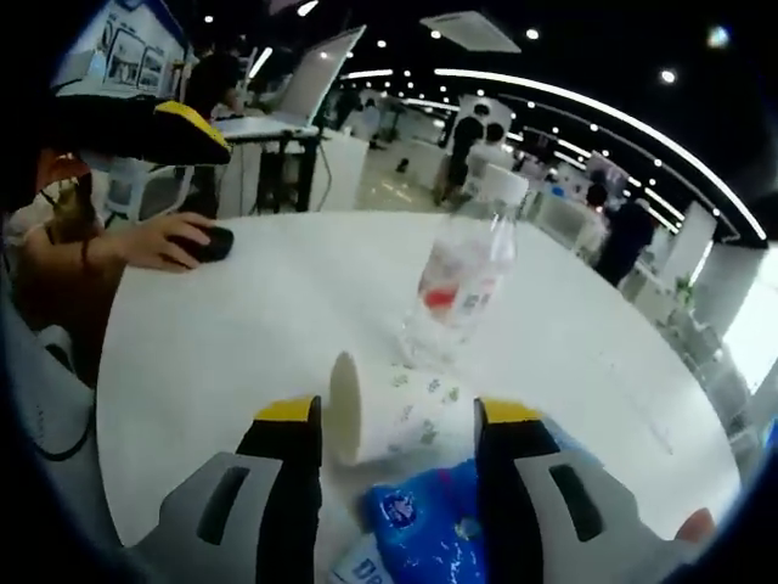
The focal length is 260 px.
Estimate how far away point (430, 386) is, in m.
0.139
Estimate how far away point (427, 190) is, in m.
4.260
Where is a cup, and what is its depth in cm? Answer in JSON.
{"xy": [390, 410], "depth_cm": 11.5}
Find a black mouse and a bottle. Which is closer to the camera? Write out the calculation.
Black mouse: pixel (214, 252), depth ≈ 24.9 cm
Bottle: pixel (474, 248), depth ≈ 16.5 cm
Compare the depths: 16.5 < 24.9
Closer: bottle
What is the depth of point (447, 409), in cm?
13.4
